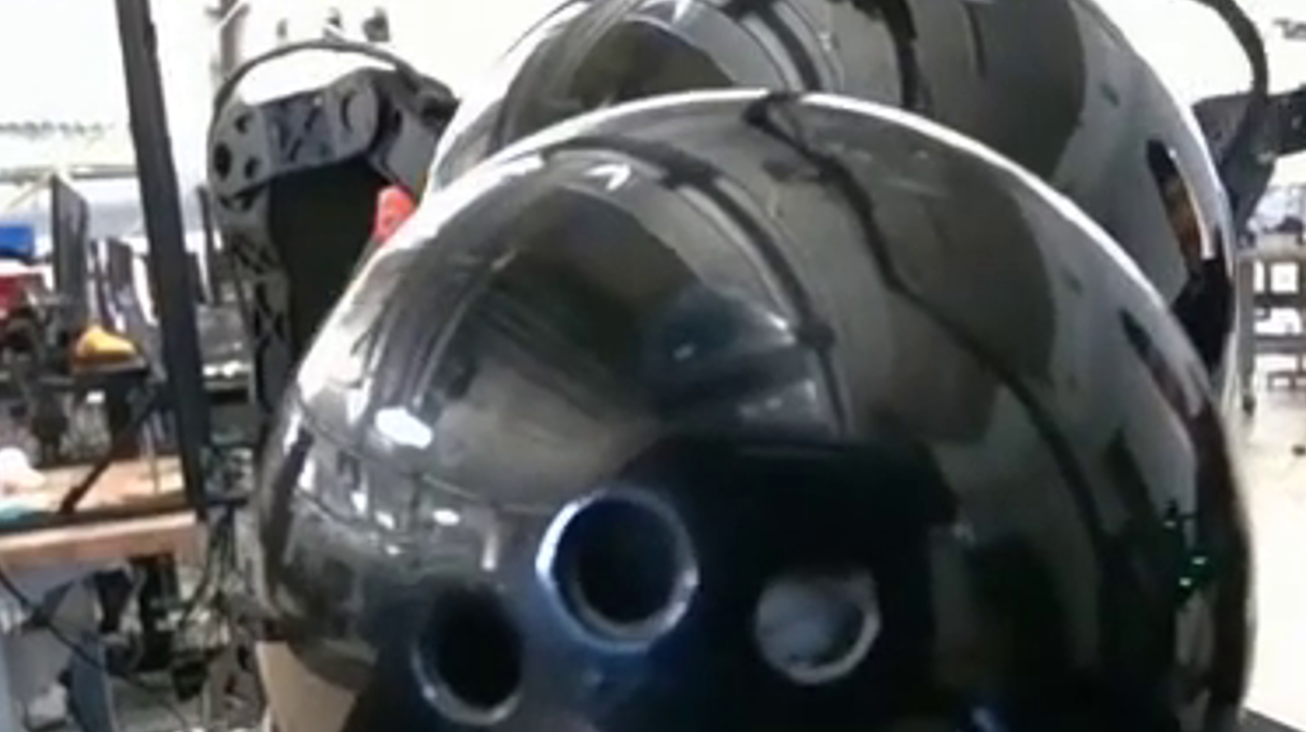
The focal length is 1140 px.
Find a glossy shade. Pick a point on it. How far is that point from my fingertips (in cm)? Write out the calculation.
Where the fingertips would meet: pixel (760, 696), depth: about 11.0 cm
Glossy shade: pixel (754, 523), depth: about 6.5 cm
Ahead = object depth - fingertip depth = 6.5 - 11.0 = -4.5 cm
Right of the fingertips: about -0.4 cm
Down from the fingertips: about -1.8 cm
Straight-line distance = sqrt(ahead^2 + right^2 + down^2) = sqrt((-4.5)^2 + (-0.4)^2 + (-1.8)^2) = 4.9 cm
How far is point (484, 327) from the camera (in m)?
0.07
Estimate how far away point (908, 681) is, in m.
0.07
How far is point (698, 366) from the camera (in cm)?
6.6
